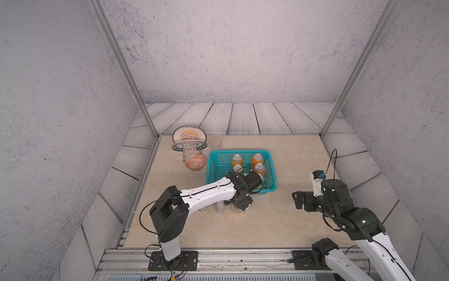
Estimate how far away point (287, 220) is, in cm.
86.0
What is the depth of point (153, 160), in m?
1.121
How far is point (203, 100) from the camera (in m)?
1.062
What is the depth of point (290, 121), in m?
1.186
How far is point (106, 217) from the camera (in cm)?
76.7
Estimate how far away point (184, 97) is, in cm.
105.4
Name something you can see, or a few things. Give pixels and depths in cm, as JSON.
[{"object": "upright plate with sunburst", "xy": [185, 132], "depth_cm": 103.1}, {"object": "clear drinking glass", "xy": [215, 142], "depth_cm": 113.5}, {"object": "orange patterned bowl", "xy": [194, 162], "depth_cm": 107.5}, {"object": "metal wire plate rack", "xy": [182, 147], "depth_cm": 102.1}, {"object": "green rimmed flat plate", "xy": [186, 146], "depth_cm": 100.9}]
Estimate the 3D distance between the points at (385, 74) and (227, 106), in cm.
76.7
